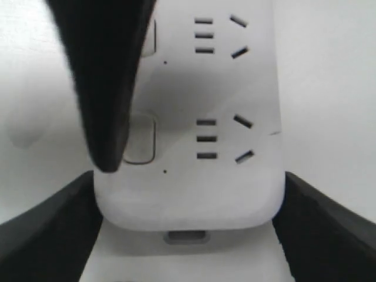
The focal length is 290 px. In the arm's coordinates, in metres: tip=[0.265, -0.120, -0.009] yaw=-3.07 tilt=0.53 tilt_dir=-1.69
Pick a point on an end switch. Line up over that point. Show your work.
End switch: at (144, 141)
Where the gripper would land: (191, 204)
Offset right in the picture: about -0.019 m
Offset up in the picture: about 0.023 m
Picture right, in the arm's axes = (cos(yaw), sin(yaw)) = (cos(-3.07), sin(-3.07)) = (-0.997, -0.072)
Picture up, in the arm's axes = (-sin(yaw), cos(yaw)) = (0.072, -0.997)
Move = offset right * picture right + offset up * picture up = -0.019 * (-0.997, -0.072) + 0.023 * (0.072, -0.997) = (0.021, -0.022) m
Target = tip + move = (0.265, -0.120) + (0.021, -0.022) = (0.286, -0.142) m
Distance to move = sqrt(0.021^2 + (-0.022)^2) = 0.030 m
Lined up already (within 0.02 m)? 0.030 >= 0.02, so no
